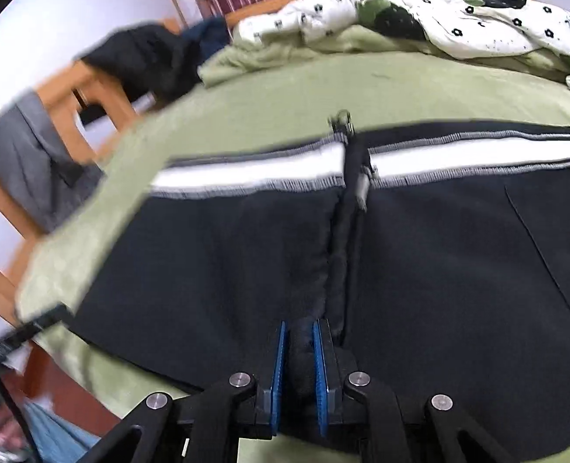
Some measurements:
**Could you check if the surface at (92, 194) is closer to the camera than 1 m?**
Yes

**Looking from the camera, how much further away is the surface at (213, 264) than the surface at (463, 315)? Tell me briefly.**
0.075 m, approximately.

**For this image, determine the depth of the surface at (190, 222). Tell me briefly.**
Depth: 0.242 m.

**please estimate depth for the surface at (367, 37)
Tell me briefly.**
It's about 0.562 m away.

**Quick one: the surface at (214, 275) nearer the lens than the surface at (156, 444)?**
No

